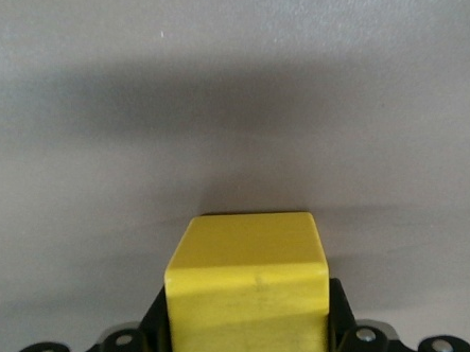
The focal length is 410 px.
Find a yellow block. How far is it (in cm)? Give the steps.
Pixel: (248, 298)
Edges: (168, 306), (328, 306)
Apparent span = 328 - 168 = 160 px
Real span ~ 4.9 cm
Distance from the camera = focal length * real span / apparent span = 410 * 4.9 / 160 = 12.6 cm
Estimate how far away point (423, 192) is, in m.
0.166
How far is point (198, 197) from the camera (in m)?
0.166
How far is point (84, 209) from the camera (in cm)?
16.7
